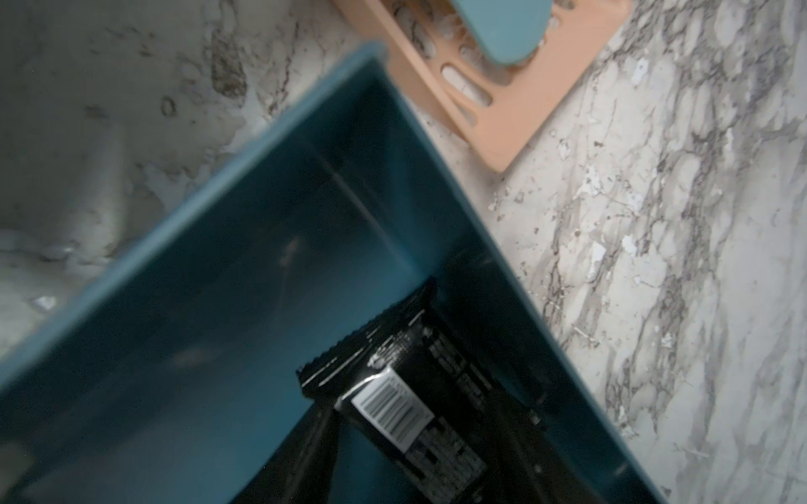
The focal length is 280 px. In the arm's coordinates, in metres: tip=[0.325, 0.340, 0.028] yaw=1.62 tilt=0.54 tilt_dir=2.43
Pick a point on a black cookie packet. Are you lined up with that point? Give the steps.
Black cookie packet: at (410, 393)
Spot straight below the gripper: (392, 387)
Offset right in the image ~ -0.001 m
Offset up in the image ~ 0.009 m (measured parallel to the ground, though from here the point appears below the landing spot)
Image right, in the arm's axes = (cos(yaw), sin(yaw)) = (cos(1.62), sin(1.62)) = (-0.049, 0.999)
Image up, in the arm's axes = (-sin(yaw), cos(yaw)) = (-0.999, -0.049)
Move = offset right * image right + offset up * image up = -0.001 * (-0.049, 0.999) + 0.009 * (-0.999, -0.049) = (-0.009, -0.001) m
New position = tip + move = (0.325, 0.340) + (-0.009, -0.001) = (0.316, 0.339) m
Distance to move = sqrt((-0.009)**2 + (-0.001)**2) = 0.009 m
Lined up (within 0.02 m)? 0.009 < 0.02, so yes
